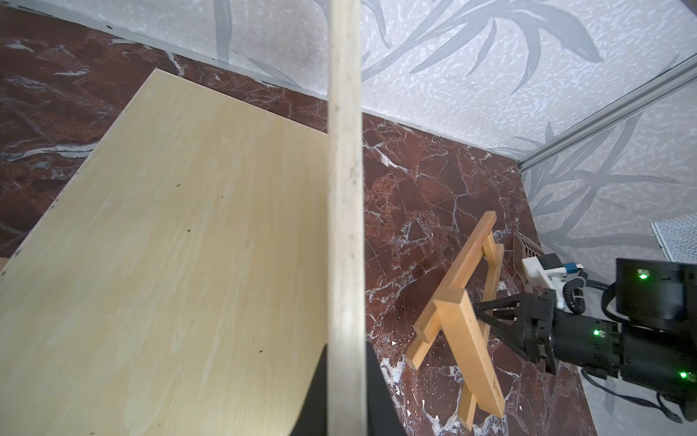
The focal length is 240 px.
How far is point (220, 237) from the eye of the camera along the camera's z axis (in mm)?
279

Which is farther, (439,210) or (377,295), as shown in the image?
(439,210)

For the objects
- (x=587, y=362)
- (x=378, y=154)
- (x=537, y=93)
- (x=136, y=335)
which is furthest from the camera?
(x=537, y=93)

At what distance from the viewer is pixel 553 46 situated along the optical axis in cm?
44.2

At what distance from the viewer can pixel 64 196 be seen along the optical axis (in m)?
0.236

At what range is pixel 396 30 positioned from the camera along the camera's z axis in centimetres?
41.0

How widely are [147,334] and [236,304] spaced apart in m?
0.074

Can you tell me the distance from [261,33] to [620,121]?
788 millimetres

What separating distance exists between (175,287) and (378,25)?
0.452m

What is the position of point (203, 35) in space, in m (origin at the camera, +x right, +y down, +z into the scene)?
(-0.238, -0.282, 0.405)

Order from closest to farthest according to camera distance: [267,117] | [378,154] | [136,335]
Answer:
[136,335] < [267,117] < [378,154]

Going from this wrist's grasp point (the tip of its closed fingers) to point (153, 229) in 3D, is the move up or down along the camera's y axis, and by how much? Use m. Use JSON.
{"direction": "up", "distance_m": 0.038}

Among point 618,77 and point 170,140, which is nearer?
point 170,140

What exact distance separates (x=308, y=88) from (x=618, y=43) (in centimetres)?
57.2

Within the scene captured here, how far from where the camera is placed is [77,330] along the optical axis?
198 millimetres

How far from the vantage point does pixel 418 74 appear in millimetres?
483

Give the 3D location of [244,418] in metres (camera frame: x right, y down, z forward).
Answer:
(-0.091, 0.167, 0.216)

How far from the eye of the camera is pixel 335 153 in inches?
2.53

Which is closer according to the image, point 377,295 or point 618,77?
point 377,295

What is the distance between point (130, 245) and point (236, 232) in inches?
3.80

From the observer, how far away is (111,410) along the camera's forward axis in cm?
18.6

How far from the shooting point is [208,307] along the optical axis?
0.797 feet

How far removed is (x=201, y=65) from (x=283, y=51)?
13.8 centimetres

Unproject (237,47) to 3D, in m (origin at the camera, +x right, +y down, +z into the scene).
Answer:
(-0.189, -0.276, 0.423)

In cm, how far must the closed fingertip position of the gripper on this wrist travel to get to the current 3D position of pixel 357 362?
4.0

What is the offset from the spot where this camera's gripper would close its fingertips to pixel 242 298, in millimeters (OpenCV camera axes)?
(-111, 31, 164)

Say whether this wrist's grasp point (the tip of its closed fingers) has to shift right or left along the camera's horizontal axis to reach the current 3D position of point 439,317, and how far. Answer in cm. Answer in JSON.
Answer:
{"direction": "right", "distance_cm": 10.2}
